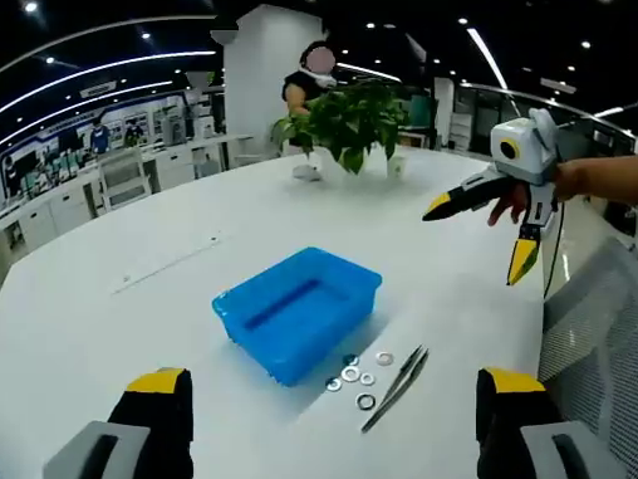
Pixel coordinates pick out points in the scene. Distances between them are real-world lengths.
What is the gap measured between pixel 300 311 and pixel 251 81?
143.41 inches

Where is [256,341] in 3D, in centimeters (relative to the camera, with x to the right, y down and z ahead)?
(-5.7, 9.1, 22.4)

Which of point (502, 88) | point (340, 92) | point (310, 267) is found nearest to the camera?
point (310, 267)

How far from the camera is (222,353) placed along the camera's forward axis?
0.270 m

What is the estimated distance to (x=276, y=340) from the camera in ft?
0.943

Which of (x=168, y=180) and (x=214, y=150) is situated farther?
(x=214, y=150)

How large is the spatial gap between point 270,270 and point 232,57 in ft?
13.227

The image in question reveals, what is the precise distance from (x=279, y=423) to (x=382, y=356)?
5.16 inches

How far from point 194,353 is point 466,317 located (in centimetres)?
34.8

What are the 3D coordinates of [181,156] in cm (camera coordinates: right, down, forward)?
(-138.6, -84.5, 233.0)

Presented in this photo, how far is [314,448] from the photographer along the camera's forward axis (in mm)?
174

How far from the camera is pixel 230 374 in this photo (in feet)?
0.805

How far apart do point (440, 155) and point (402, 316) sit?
149.2 cm

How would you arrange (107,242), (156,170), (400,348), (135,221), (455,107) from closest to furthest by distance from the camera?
(400,348), (107,242), (135,221), (156,170), (455,107)

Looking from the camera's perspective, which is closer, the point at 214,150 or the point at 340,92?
the point at 340,92

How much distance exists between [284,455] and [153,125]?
18.957 feet

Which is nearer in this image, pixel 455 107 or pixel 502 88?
pixel 502 88

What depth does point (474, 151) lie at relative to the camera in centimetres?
564.0

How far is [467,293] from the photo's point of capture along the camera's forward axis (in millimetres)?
346

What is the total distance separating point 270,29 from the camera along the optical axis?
2641 mm

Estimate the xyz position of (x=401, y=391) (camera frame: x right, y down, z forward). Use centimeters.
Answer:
(8.0, 14.9, 22.1)

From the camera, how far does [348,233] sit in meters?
0.529

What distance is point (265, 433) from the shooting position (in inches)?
7.34
